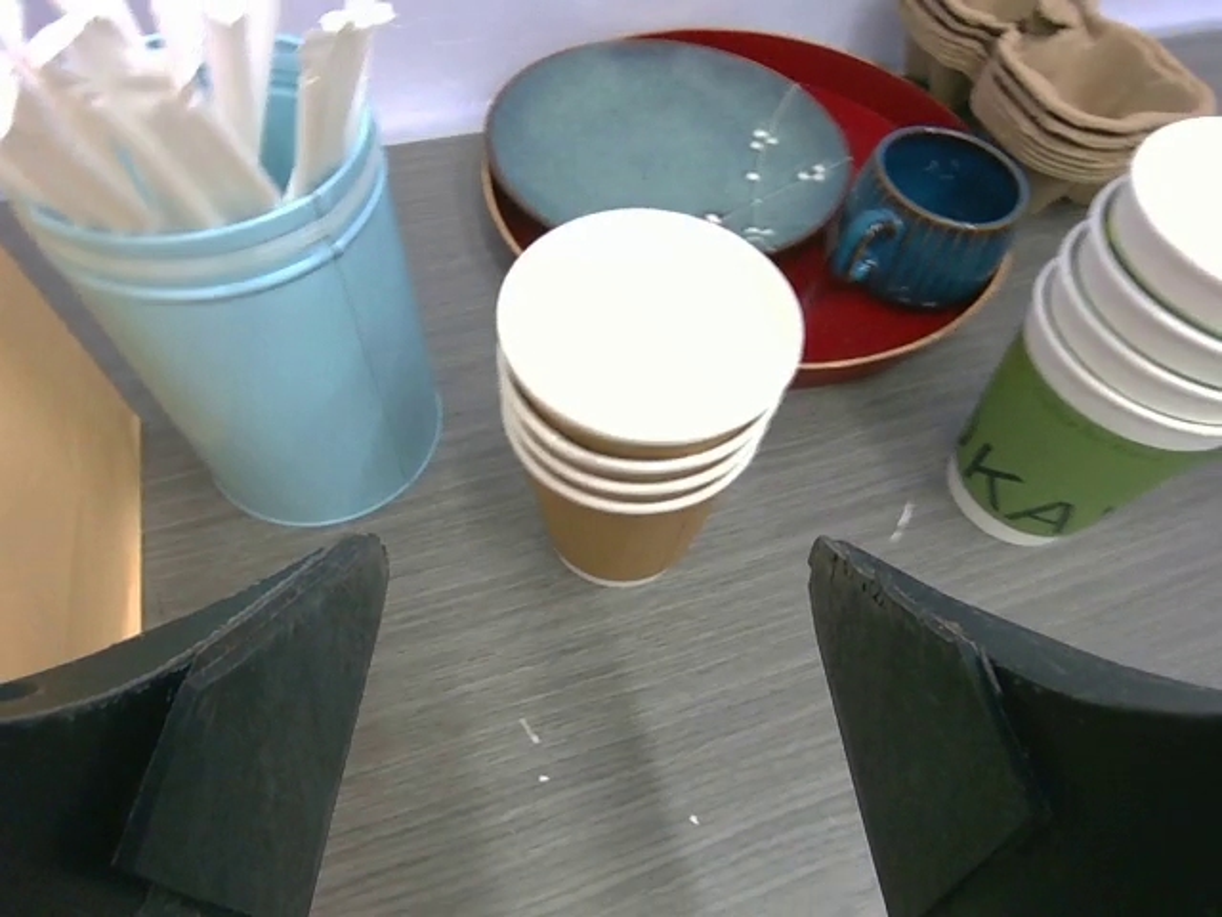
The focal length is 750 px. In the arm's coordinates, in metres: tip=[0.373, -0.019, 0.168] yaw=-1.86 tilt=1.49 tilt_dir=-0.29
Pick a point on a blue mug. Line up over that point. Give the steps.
Blue mug: at (923, 234)
Where the gripper would land: (590, 754)
Error right in the image ~ 0.158 m
Error up in the image ~ 0.223 m
Image right, in the arm's axes = (cos(yaw), sin(yaw)) = (cos(-1.86), sin(-1.86)) = (-0.285, -0.958)
Image up, in the arm's axes = (-sin(yaw), cos(yaw)) = (0.958, -0.285)
Move = error right * image right + error up * image up = 0.158 * (-0.285, -0.958) + 0.223 * (0.958, -0.285) = (0.169, -0.215) m
New position = tip + move = (0.373, -0.019) + (0.169, -0.215) = (0.542, -0.234) m
Distance to move = sqrt(0.169**2 + (-0.215)**2) = 0.273 m
Lined up to begin with (within 0.02 m)? 0.273 >= 0.02, so no
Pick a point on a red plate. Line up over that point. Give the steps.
Red plate: at (860, 335)
Where the gripper would land: (590, 754)
Error right in the image ~ 0.140 m
Error up in the image ~ 0.207 m
Image right, in the arm's axes = (cos(yaw), sin(yaw)) = (cos(-1.86), sin(-1.86)) = (-0.285, -0.958)
Image up, in the arm's axes = (-sin(yaw), cos(yaw)) = (0.958, -0.285)
Move = error right * image right + error up * image up = 0.140 * (-0.285, -0.958) + 0.207 * (0.958, -0.285) = (0.158, -0.193) m
New position = tip + move = (0.373, -0.019) + (0.158, -0.193) = (0.531, -0.212) m
Distance to move = sqrt(0.158**2 + (-0.193)**2) = 0.249 m
Lined up to begin with (within 0.02 m)? 0.249 >= 0.02, so no
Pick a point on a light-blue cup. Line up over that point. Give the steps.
Light-blue cup: at (270, 329)
Where the gripper would land: (590, 754)
Error right in the image ~ -0.099 m
Error up in the image ~ 0.093 m
Image right, in the arm's axes = (cos(yaw), sin(yaw)) = (cos(-1.86), sin(-1.86)) = (-0.285, -0.958)
Image up, in the arm's axes = (-sin(yaw), cos(yaw)) = (0.958, -0.285)
Move = error right * image right + error up * image up = -0.099 * (-0.285, -0.958) + 0.093 * (0.958, -0.285) = (0.117, 0.068) m
New position = tip + move = (0.373, -0.019) + (0.117, 0.068) = (0.490, 0.049) m
Distance to move = sqrt(0.117**2 + 0.068**2) = 0.135 m
Lined up to begin with (within 0.02 m)? 0.135 >= 0.02, so no
